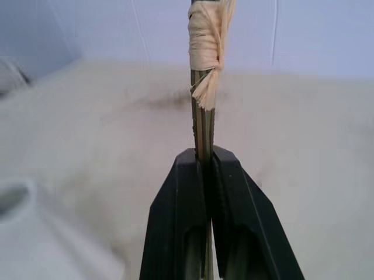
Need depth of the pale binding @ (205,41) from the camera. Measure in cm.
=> 7.5
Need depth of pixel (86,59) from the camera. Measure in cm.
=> 88.1
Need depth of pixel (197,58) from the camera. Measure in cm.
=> 7.6
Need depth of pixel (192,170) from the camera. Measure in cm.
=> 7.3
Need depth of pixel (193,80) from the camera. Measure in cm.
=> 7.7
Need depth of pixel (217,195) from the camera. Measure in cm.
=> 7.0
